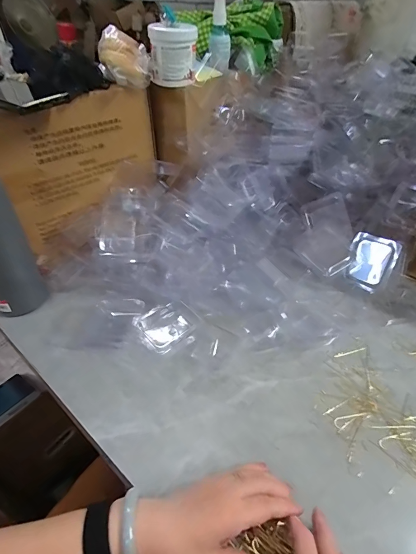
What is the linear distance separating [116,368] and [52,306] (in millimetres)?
171

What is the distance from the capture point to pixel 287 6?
652 mm

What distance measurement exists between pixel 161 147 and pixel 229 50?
0.702 feet

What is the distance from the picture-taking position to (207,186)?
563mm

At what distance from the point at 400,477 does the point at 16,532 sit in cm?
38.0

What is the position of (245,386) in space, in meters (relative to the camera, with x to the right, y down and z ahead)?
(0.050, 0.146, 0.438)

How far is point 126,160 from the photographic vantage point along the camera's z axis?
2.033 feet

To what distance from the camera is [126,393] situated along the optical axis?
1.405 feet

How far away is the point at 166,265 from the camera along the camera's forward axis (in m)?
0.550

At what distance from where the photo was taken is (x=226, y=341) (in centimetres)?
48.9

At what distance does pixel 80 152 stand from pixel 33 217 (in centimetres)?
13.6

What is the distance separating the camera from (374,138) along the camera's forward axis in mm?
684

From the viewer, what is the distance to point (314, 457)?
37.3 centimetres

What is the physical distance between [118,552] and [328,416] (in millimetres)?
264

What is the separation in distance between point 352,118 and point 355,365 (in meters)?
0.480

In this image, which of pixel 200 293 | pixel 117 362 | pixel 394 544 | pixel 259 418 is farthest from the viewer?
pixel 200 293

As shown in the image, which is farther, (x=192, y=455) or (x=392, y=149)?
(x=392, y=149)

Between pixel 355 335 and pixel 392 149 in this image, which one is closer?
pixel 355 335

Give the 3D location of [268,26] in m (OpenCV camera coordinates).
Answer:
(0.115, -0.475, 0.626)

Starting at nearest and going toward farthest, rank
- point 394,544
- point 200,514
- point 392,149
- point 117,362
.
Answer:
point 200,514 < point 394,544 < point 117,362 < point 392,149

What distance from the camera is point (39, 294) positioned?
53.6cm

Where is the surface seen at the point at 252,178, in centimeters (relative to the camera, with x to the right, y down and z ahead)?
(8.5, -18.6, 62.3)
